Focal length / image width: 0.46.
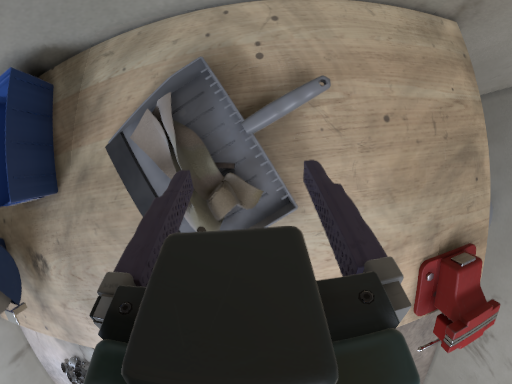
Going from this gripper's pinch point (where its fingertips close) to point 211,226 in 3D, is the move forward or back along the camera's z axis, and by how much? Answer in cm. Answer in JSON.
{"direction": "forward", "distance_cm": 13.4}

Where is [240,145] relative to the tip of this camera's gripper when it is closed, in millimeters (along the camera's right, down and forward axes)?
(-16, -55, 169)

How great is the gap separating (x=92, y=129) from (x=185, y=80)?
0.630 ft

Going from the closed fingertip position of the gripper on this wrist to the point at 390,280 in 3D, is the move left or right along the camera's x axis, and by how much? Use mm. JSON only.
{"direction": "right", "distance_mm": 52}

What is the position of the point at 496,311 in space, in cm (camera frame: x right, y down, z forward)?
(46.2, 23.0, 24.2)

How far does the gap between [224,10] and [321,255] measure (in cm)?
43.8

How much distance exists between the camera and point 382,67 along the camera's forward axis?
0.323 meters

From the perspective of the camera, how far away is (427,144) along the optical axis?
33.6 centimetres

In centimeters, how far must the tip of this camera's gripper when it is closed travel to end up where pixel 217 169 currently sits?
15.8

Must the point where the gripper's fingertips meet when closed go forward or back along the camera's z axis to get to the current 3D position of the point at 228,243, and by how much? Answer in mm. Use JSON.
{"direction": "back", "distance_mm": 121}

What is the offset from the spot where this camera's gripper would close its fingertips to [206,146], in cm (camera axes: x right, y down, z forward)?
(-6.6, -5.5, 16.9)

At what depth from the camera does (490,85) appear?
69.1 centimetres

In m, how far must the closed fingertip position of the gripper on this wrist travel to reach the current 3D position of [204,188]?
0.169

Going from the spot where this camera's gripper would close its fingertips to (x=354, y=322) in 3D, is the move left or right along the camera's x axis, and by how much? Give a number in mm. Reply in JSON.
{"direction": "right", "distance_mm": 30}

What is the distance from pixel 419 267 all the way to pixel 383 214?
147 mm

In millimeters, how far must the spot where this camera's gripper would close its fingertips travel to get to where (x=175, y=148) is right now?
162

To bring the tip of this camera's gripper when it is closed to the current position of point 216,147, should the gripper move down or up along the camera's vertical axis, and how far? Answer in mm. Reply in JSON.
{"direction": "up", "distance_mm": 53}

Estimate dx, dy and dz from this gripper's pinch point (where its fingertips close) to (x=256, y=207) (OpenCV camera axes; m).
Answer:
(0.007, 0.035, 0.178)

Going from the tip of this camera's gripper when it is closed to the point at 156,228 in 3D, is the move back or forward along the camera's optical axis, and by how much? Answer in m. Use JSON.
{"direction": "back", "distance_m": 0.062}

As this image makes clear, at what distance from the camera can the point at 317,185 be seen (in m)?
0.131
